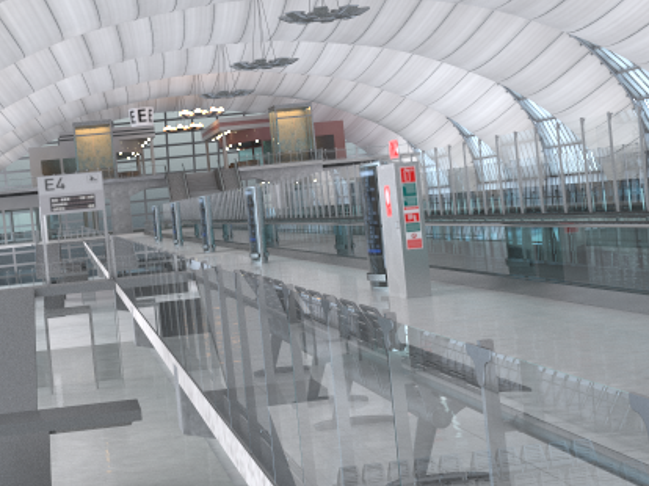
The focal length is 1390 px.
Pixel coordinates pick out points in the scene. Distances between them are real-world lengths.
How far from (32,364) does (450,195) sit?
9210mm

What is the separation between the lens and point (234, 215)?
6045cm

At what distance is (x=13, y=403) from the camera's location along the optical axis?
26.8 meters

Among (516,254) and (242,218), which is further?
(242,218)

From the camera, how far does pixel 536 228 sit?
17.2 meters

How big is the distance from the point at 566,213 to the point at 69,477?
19.4m

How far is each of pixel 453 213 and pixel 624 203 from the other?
26.6ft

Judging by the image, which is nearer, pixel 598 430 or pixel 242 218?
pixel 598 430

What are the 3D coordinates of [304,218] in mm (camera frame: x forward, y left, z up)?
(40927, 588, 720)

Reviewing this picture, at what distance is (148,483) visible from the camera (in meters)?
33.4

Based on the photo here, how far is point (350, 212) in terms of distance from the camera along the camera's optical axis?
35.7 m

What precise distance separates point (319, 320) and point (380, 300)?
531 inches

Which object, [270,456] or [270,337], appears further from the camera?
[270,456]

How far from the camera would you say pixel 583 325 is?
1344 cm

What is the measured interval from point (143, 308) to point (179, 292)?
7162 mm

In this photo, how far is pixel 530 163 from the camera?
71.4 feet

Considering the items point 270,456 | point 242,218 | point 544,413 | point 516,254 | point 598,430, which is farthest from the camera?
point 242,218

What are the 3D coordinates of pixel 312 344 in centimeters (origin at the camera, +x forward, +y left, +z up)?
(556, 5, -40)

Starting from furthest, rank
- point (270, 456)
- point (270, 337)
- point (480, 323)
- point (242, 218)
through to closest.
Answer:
1. point (242, 218)
2. point (480, 323)
3. point (270, 456)
4. point (270, 337)

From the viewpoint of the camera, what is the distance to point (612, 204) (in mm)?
18735

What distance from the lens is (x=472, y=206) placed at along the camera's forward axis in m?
25.0

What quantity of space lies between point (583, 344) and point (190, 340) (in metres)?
3.33

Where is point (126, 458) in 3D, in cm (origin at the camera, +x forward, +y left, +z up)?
(3715, 531, -575)
